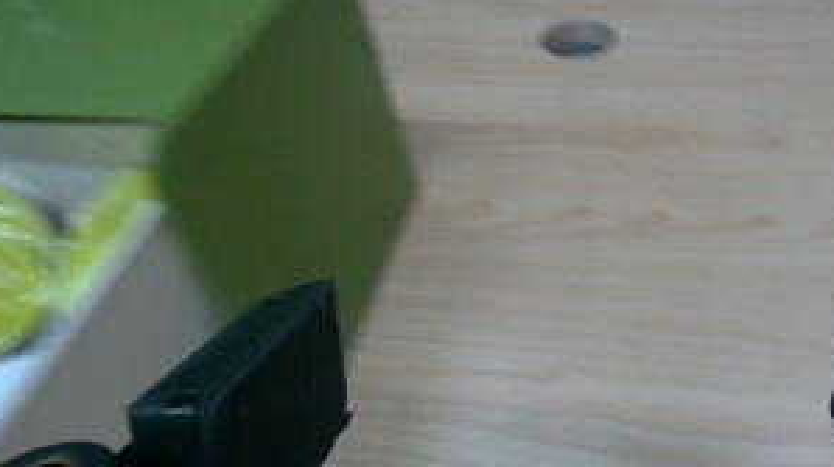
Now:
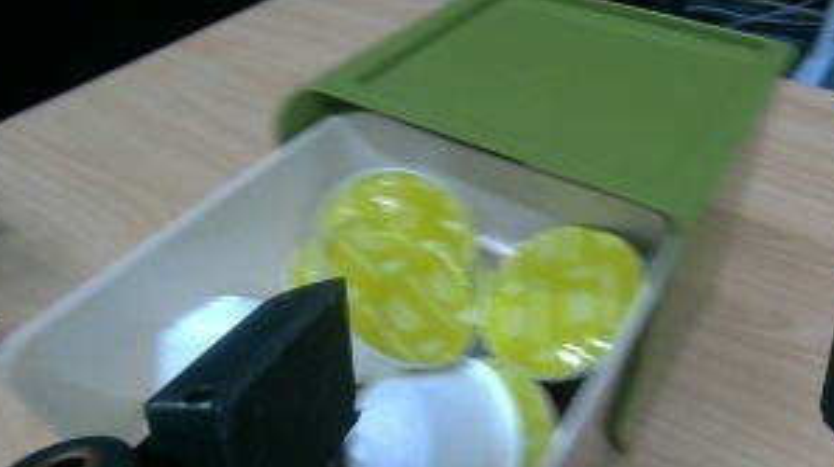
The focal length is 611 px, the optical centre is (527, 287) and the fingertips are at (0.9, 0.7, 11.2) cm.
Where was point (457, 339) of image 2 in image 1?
[14, 322]
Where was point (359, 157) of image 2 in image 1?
out of view
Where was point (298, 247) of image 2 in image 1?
out of view
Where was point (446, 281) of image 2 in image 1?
[2, 267]
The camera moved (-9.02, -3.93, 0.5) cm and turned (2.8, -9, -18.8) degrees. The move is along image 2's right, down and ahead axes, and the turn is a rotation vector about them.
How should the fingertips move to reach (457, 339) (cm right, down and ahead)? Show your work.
Match in image 1: (14, 322)
Lens distortion: small
With the camera's turn undone = (14, 322) rotated by (-2.8, 9, 18.8) degrees = (169, 211)
Parallax in x = 169 − 457 = -288 px
Pixels from centre = 169 − 527 = -358 px
Depth = (focal length × move right − pixels from centre × move ahead) ÷ parallax = (611 × (-9.02) − (-358) × 0.5) ÷ (-288) = (-5511.22 − (-179)) ÷ (-288) = -5332.22 ÷ (-288) = 18.5 cm
Right of the camera = (x − centre x) × depth ÷ focal length = (457 − 527) × 18.5 ÷ 611 = -2.1 cm
Down from the camera = (y − centre y) × depth ÷ focal length = (339 − 287) × 18.5 ÷ 611 = 1.6 cm
From the fingertips = (right, down, depth) − fingertips = (-2.1, 1.6, 18.5) − (0.9, 0.7, 11.2) = (-3.0, 0.9, 7.3) cm
Between the fingers? no
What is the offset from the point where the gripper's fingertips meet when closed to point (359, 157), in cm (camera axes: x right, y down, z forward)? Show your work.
Match in image 1: out of view, so can't triangulate
Depth by eye ≈ 22.5 cm
Right of the camera = (x − centre x) × depth ÷ focal length = (359 − 527) × 22.5 ÷ 611 = -6.2 cm
Down from the camera = (y − centre y) × depth ÷ focal length = (157 − 287) × 22.5 ÷ 611 = -4.8 cm
From the fingertips = (right, down, depth) − fingertips = (-6.2, -4.8, 22.5) − (0.9, 0.7, 11.2) = (-7.1, -5.5, 11.3) cm
Between the fingers? no
